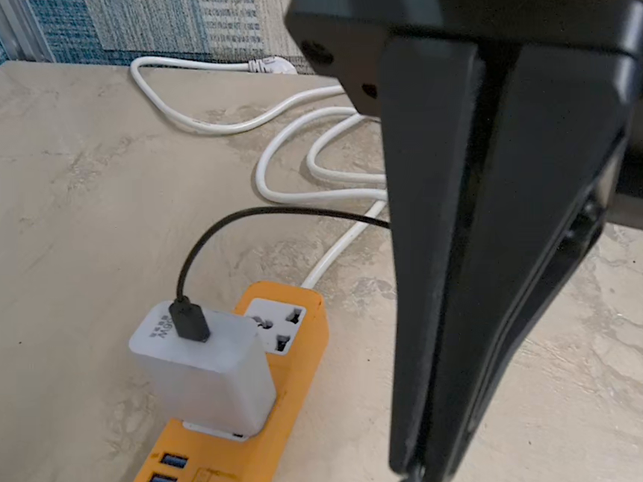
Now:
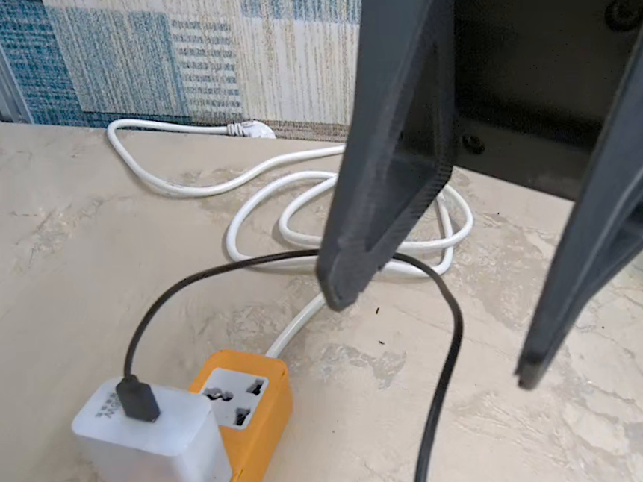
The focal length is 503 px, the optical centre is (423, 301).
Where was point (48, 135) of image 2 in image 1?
[72, 74]
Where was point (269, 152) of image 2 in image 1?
[293, 89]
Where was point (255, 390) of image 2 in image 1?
[293, 319]
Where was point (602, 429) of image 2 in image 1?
[631, 359]
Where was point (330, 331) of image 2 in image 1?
[362, 265]
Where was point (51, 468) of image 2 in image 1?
[105, 391]
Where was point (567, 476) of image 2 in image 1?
[596, 403]
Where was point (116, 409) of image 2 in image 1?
[169, 330]
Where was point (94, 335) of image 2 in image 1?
[134, 269]
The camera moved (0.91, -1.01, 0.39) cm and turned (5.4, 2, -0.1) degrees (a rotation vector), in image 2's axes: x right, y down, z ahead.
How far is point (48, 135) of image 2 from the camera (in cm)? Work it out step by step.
Match in image 1: (72, 74)
Lens distortion: small, but non-square pixels can throw off triangulation
Depth by eye ≈ 53.3 cm
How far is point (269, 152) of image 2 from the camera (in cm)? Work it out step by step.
Match in image 1: (293, 89)
Lens distortion: small, but non-square pixels can throw off triangulation
Depth by eye ≈ 53.8 cm
